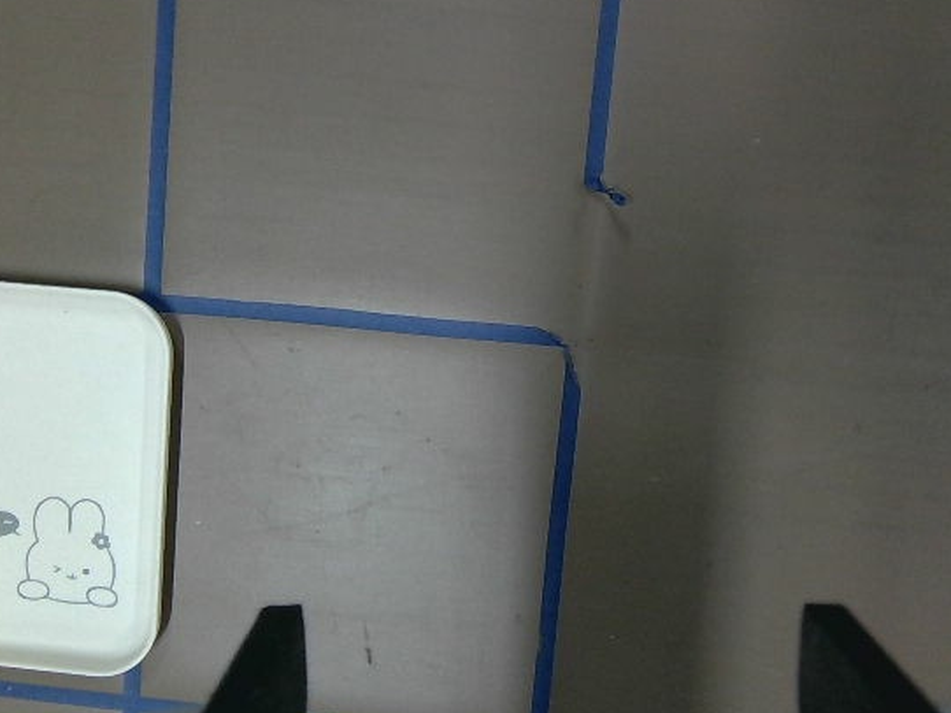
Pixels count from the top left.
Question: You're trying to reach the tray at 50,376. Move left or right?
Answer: left

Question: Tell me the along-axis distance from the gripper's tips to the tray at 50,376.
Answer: 30.4 cm

